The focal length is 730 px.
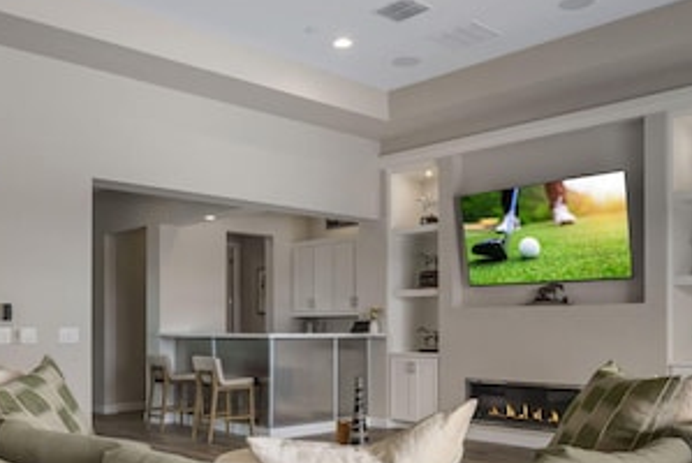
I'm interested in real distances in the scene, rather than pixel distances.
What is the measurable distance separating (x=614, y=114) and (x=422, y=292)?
2.51 m

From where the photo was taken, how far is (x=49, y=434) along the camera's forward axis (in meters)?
2.00

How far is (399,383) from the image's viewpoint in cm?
778

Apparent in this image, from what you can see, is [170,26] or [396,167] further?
[396,167]

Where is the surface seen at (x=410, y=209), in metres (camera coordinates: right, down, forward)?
(0.68, -0.21, 8.20)

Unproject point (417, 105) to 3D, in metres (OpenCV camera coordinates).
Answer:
(0.64, -1.15, 7.13)

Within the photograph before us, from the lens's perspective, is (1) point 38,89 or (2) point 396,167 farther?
(2) point 396,167

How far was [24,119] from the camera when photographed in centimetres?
515

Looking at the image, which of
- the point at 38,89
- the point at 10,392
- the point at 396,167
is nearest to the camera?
the point at 10,392

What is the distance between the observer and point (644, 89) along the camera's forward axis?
6.33 meters

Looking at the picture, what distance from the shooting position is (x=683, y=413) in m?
2.65

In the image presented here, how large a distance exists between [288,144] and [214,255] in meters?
2.92

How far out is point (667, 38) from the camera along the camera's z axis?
18.6ft

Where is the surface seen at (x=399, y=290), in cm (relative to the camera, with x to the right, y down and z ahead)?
(55, 66, 801)

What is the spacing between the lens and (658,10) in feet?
18.8

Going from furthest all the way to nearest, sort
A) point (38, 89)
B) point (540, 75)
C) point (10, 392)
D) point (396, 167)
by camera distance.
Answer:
1. point (396, 167)
2. point (540, 75)
3. point (38, 89)
4. point (10, 392)

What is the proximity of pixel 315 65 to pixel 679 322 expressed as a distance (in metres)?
3.66

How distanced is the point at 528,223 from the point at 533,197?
0.23 m

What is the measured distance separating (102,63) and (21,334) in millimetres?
2113

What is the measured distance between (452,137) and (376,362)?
248 cm

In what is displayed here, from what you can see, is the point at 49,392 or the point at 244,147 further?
the point at 244,147

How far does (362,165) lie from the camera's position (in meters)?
7.88

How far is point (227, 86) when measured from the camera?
240 inches
